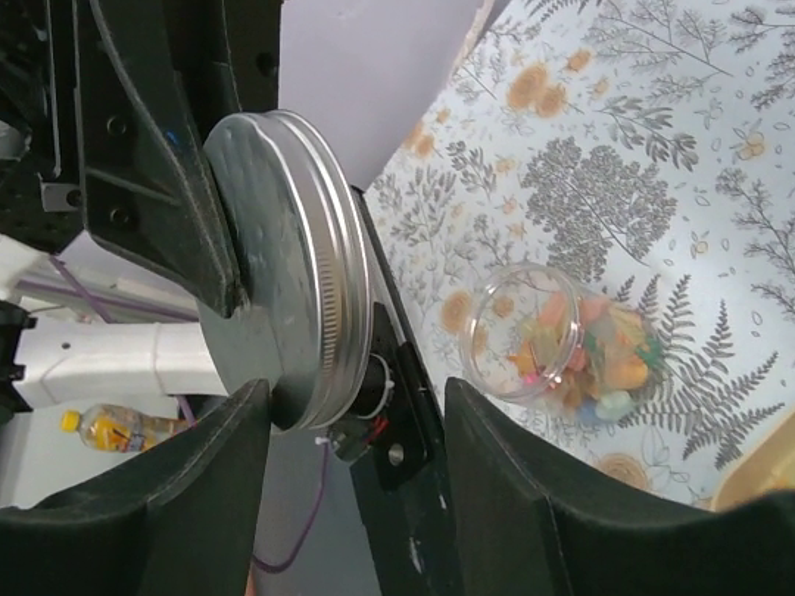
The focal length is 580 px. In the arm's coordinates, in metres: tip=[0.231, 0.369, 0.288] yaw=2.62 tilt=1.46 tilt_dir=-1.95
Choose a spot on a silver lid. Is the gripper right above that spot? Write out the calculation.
Silver lid: pixel (298, 334)
Spot straight below the gripper: (357, 392)
Error right in the picture ≈ 0.006 m, ignoring height (the point only appears left of the landing spot because of the viewpoint)
Error up in the picture ≈ 0.007 m
Picture right, in the arm's axes = (cos(yaw), sin(yaw)) = (cos(2.62), sin(2.62)) = (-0.867, 0.498)
Picture up, in the arm's axes = (-sin(yaw), cos(yaw)) = (-0.498, -0.867)
Move = error right * picture right + error up * picture up = 0.006 * (-0.867, 0.498) + 0.007 * (-0.498, -0.867) = (-0.009, -0.003) m
Goal = tip + move = (0.231, 0.369) + (-0.009, -0.003) = (0.222, 0.366) m
Length of the move = sqrt((-0.009)^2 + (-0.003)^2) = 0.009 m
Lined up (within 0.02 m)? 0.009 < 0.02, so yes
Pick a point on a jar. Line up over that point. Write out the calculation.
Jar: pixel (554, 348)
Spot straight below the gripper: (357, 392)
Error right in the picture ≈ -0.077 m, ignoring height (the point only appears right of the landing spot because of the viewpoint)
Error up in the picture ≈ 0.110 m
Picture right, in the arm's axes = (cos(yaw), sin(yaw)) = (cos(2.62), sin(2.62)) = (-0.867, 0.498)
Picture up, in the arm's axes = (-sin(yaw), cos(yaw)) = (-0.498, -0.867)
Move = error right * picture right + error up * picture up = -0.077 * (-0.867, 0.498) + 0.110 * (-0.498, -0.867) = (0.012, -0.134) m
Goal = tip + move = (0.231, 0.369) + (0.012, -0.134) = (0.243, 0.235) m
Length of the move = sqrt(0.012^2 + (-0.134)^2) = 0.135 m
Already lined up (within 0.02 m)? 0.135 >= 0.02, so no
